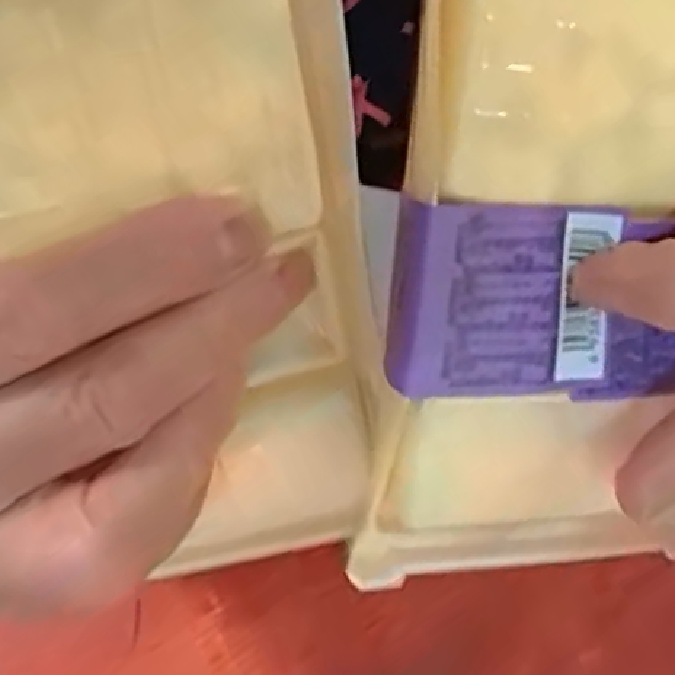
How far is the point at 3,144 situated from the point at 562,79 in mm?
95

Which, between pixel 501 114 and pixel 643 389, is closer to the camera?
pixel 501 114

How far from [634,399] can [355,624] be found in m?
0.12

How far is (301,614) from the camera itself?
0.26 meters

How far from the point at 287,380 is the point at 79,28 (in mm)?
83

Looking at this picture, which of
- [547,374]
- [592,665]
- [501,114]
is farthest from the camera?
[592,665]

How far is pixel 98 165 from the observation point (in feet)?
0.49

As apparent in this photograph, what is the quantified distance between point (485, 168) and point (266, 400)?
2.76 inches

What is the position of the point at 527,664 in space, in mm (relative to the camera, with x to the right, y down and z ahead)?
(53, 88, 246)

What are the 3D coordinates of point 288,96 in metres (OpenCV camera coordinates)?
(-0.009, -0.043, 0.149)

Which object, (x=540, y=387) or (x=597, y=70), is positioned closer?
(x=597, y=70)

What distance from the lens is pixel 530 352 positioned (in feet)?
0.54

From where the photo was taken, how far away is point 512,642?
0.814 feet

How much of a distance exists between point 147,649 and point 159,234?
148 mm

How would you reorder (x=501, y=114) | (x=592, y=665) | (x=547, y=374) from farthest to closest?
(x=592, y=665)
(x=547, y=374)
(x=501, y=114)

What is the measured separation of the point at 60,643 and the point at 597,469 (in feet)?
0.55

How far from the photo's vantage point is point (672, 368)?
173 mm

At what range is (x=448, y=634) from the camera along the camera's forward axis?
251 millimetres

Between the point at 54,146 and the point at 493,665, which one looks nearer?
the point at 54,146

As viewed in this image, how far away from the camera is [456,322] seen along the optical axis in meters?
0.16

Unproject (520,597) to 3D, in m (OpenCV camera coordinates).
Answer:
(0.053, 0.072, 0.251)

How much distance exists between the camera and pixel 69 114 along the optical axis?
140 mm

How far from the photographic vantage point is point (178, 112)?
145 mm
